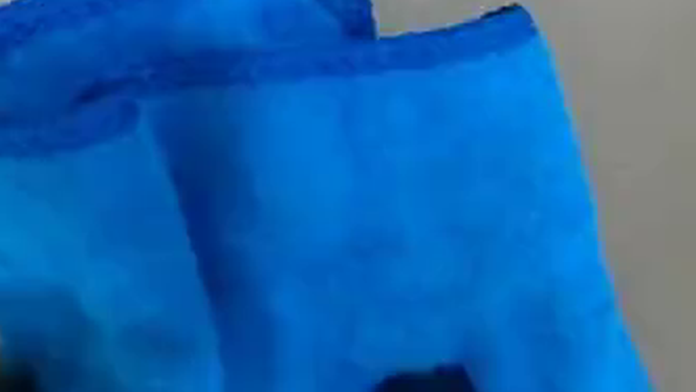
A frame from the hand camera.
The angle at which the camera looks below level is 74 degrees.
